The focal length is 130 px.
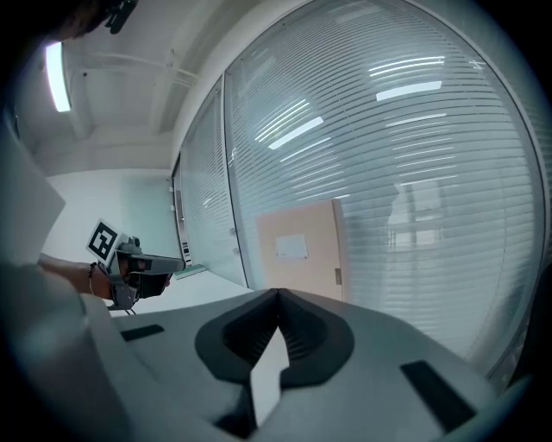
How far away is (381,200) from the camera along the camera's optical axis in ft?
0.836

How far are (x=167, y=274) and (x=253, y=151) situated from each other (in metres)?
0.516

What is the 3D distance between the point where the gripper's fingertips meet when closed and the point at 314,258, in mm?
189

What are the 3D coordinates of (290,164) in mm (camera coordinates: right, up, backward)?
(43, 188, -406)

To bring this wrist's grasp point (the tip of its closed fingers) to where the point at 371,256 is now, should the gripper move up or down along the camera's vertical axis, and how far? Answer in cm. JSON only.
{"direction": "down", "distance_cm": 3.6}

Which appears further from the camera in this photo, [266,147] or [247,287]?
[247,287]

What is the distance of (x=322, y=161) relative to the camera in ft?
1.110

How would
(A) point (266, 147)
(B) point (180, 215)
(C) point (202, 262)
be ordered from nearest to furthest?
(A) point (266, 147), (C) point (202, 262), (B) point (180, 215)

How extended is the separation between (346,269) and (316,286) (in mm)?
75

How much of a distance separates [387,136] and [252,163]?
1.551 feet

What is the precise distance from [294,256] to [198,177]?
0.997 meters

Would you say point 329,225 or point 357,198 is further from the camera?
point 357,198

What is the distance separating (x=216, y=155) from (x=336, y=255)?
82.4 cm

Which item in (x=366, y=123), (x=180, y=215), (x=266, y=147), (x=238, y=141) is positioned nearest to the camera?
(x=366, y=123)

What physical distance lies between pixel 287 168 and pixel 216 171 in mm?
504

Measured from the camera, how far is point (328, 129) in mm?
310

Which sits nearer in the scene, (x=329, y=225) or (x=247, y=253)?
(x=329, y=225)

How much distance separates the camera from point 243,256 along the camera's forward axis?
601mm

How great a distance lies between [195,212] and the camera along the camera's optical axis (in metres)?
1.009

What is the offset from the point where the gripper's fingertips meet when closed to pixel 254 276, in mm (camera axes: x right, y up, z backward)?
(-102, -205, -473)

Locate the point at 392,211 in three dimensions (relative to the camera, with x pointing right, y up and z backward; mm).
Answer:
(264, 22, -240)

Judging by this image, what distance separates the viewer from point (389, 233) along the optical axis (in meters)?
0.249

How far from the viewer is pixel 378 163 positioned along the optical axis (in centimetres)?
24.7

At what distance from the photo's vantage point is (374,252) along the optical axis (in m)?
0.275

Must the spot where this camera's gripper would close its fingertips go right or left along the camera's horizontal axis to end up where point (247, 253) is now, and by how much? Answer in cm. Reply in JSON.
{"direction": "left", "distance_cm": 12.9}

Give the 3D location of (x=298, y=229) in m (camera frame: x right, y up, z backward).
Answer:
(0.049, -0.017, -0.290)

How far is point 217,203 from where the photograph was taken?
718mm
